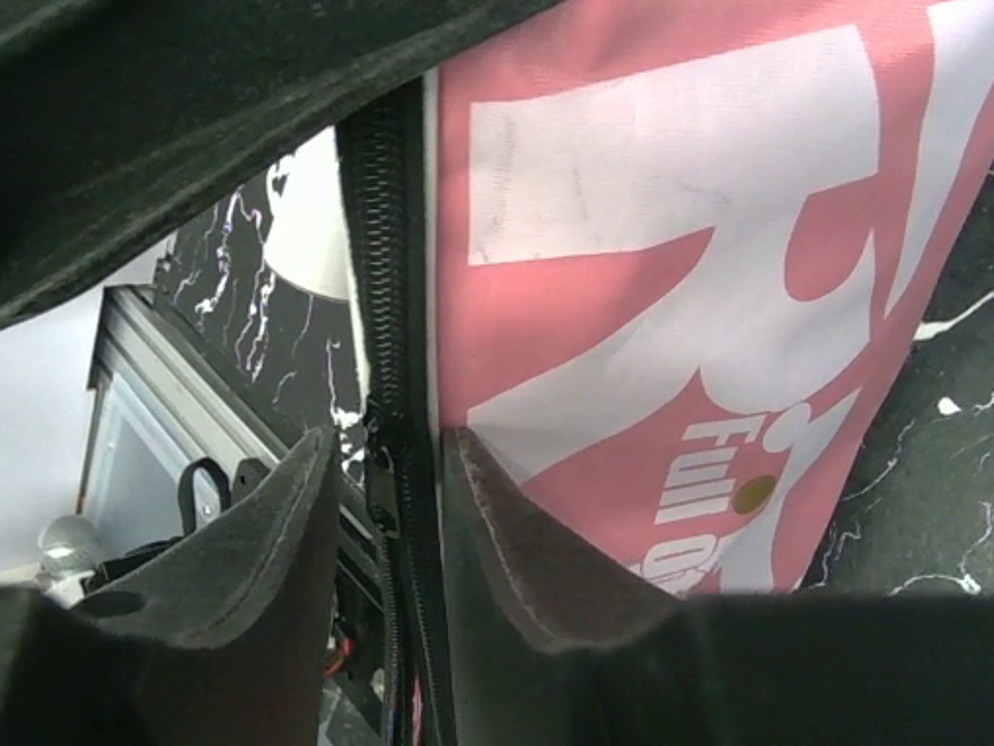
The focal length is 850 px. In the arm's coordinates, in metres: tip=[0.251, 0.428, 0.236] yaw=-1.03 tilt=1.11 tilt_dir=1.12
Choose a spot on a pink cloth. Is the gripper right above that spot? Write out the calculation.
Pink cloth: at (742, 210)
Going straight down, the gripper lands at: (848, 387)
Gap right in the image ≈ 0.048 m (as if seen from straight overhead; perspective puts the point's pixel left of the landing spot)
Gap up in the image ≈ 0.040 m
Image right, in the arm's axes = (cos(yaw), sin(yaw)) = (cos(-1.03), sin(-1.03)) = (0.515, -0.857)
Image up, in the arm's axes = (-sin(yaw), cos(yaw)) = (0.857, 0.515)
Move = gap right × image right + gap up × image up = 0.048 × (0.515, -0.857) + 0.040 × (0.857, 0.515) = (0.059, -0.021) m
New position = tip + move = (0.251, 0.428) + (0.059, -0.021) = (0.310, 0.407) m
Distance to move = √(0.059² + (-0.021)²) = 0.063 m
Lined up (within 0.02 m)? 0.063 ≥ 0.02, so no
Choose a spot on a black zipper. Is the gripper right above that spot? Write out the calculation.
Black zipper: at (384, 251)
Going straight down, the gripper lands at: (848, 387)
Gap right in the image ≈ 0.022 m (as if seen from straight overhead; perspective puts the point's pixel left of the landing spot)
Gap up in the image ≈ 0.032 m
Image right, in the arm's axes = (cos(yaw), sin(yaw)) = (cos(-1.03), sin(-1.03)) = (0.515, -0.857)
Image up, in the arm's axes = (-sin(yaw), cos(yaw)) = (0.857, 0.515)
Move = gap right × image right + gap up × image up = 0.022 × (0.515, -0.857) + 0.032 × (0.857, 0.515) = (0.039, -0.002) m
New position = tip + move = (0.251, 0.428) + (0.039, -0.002) = (0.290, 0.426) m
Distance to move = √(0.039² + (-0.002)²) = 0.039 m
Lined up (within 0.02 m)? 0.039 ≥ 0.02, so no
